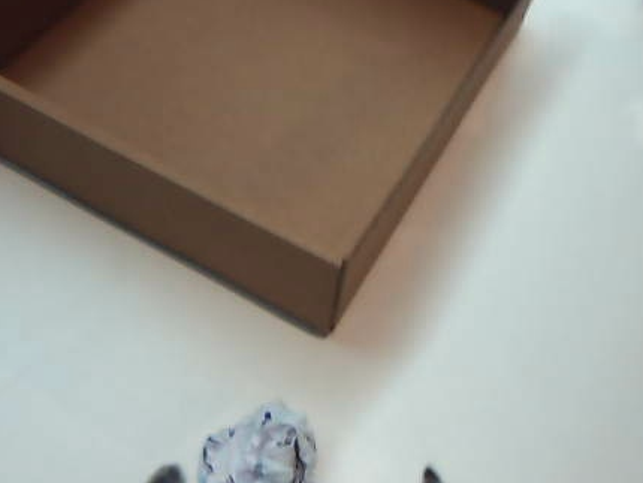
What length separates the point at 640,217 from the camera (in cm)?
29.3

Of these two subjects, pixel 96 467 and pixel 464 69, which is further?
pixel 464 69

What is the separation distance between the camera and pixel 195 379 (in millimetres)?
246

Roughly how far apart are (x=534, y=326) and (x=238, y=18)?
0.198 metres

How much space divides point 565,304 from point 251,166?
0.142m

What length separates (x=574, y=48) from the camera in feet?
1.114

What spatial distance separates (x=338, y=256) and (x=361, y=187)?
0.090 metres

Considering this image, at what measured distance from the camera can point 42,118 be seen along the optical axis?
0.228m

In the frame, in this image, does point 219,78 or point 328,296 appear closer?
point 328,296

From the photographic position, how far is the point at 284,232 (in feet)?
0.679

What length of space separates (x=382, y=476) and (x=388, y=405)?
2.4 cm

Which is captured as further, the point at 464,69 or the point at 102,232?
the point at 464,69

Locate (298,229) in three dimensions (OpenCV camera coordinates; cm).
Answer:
(-0.9, -0.5, 27.5)

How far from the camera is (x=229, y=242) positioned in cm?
23.1

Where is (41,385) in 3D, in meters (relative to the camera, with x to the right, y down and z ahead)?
(-0.096, 0.049, 0.242)

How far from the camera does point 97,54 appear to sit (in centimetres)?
31.1

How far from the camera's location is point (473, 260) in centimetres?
27.7

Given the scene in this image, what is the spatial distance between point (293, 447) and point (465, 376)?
7.4 centimetres

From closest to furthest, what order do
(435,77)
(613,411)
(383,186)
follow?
(613,411), (383,186), (435,77)

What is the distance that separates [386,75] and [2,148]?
0.166 meters

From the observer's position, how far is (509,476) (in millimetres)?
237

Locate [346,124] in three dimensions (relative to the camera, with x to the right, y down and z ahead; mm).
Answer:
(11, -52, 302)

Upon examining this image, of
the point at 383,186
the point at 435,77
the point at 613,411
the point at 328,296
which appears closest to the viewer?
the point at 328,296
